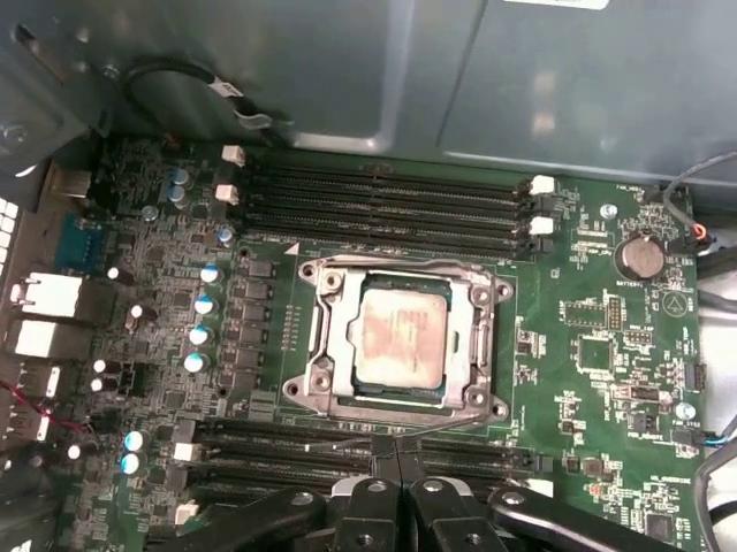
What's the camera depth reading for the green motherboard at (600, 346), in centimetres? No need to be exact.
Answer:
21
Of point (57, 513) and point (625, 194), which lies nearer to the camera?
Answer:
point (57, 513)
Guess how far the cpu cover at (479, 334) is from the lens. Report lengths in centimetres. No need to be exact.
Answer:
21
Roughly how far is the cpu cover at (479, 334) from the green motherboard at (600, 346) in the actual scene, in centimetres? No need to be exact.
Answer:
6
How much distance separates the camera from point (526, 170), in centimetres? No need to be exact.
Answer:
23
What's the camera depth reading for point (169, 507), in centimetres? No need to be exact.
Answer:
20
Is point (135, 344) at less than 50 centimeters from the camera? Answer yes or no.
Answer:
Yes
